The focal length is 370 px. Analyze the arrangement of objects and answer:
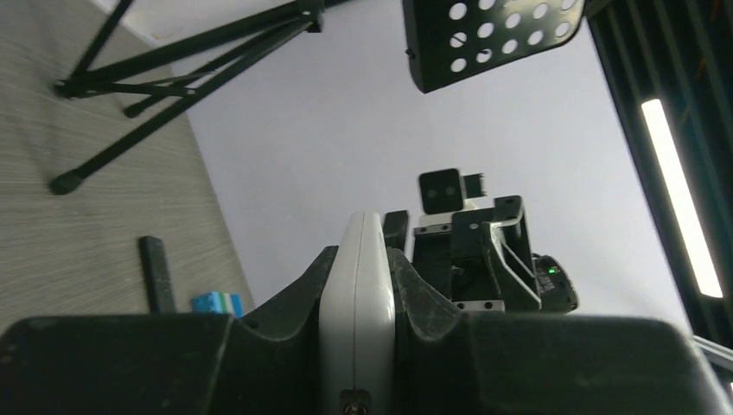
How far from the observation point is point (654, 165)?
224.6 centimetres

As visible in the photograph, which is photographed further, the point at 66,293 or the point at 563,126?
the point at 563,126

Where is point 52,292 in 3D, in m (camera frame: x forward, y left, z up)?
(0.318, 0.271, -0.073)

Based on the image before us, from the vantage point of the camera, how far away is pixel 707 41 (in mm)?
1723

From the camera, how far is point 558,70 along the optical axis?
2.813 ft

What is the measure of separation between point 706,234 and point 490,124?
2001mm

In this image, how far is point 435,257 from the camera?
0.31m

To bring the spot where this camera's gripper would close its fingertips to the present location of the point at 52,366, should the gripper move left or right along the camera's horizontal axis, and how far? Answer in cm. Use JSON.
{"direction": "left", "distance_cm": 2.4}

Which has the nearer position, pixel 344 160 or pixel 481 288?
pixel 481 288

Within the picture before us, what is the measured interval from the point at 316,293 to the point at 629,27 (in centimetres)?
282.6

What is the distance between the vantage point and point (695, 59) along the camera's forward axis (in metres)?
1.87

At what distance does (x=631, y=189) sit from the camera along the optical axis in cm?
87.1

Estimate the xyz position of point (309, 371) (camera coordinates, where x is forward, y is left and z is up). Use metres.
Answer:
(0.082, 0.013, -0.036)

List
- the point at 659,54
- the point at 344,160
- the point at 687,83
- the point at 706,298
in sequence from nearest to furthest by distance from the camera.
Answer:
the point at 344,160
the point at 687,83
the point at 659,54
the point at 706,298

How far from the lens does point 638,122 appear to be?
2298 millimetres

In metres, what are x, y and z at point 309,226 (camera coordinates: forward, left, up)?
(0.824, 0.125, -0.039)

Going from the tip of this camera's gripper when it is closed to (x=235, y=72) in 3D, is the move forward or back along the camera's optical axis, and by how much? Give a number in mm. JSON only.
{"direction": "forward", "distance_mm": 242}

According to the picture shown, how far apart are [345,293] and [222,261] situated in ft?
2.24

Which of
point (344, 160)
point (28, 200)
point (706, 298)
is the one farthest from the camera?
point (706, 298)

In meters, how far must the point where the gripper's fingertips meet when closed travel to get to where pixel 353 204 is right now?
0.68

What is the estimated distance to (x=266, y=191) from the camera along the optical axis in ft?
2.67

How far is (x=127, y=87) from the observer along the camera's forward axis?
1.333 ft

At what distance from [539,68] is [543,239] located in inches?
15.46

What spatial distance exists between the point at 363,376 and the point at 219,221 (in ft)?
2.46

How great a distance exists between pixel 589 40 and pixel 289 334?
1046 millimetres

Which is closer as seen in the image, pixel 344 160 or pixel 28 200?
pixel 28 200

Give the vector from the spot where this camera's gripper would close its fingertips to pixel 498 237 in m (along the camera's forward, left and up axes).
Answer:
(0.093, -0.089, 0.000)
